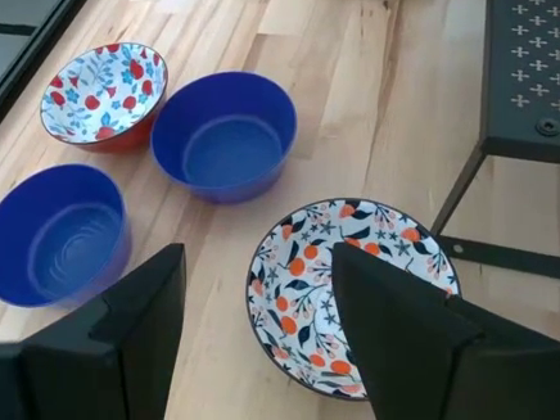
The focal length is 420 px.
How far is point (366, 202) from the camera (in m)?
0.27
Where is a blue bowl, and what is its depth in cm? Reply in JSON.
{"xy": [227, 122], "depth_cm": 39.0}
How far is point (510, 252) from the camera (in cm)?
28.7
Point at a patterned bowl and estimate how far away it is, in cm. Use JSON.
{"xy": [290, 302], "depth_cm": 28.2}
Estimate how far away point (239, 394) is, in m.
0.28
